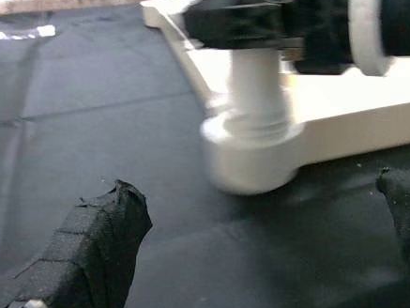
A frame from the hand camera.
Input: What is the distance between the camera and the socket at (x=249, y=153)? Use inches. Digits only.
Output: 8.4
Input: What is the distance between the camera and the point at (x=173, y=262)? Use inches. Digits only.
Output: 7.9
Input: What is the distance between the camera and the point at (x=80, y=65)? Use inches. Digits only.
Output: 19.6
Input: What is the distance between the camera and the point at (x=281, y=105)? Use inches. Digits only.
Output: 8.3
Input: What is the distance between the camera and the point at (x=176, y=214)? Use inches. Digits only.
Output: 9.2
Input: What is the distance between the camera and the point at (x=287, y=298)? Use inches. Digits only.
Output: 7.0
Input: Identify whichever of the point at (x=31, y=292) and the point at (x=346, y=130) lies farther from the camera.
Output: point at (x=346, y=130)
